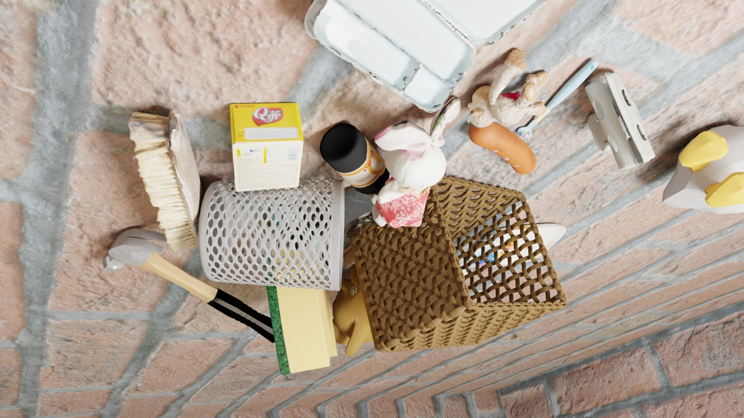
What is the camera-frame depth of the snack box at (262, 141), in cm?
66.5
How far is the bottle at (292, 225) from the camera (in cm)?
89.5
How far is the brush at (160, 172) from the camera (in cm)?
69.1
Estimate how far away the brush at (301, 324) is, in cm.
93.4
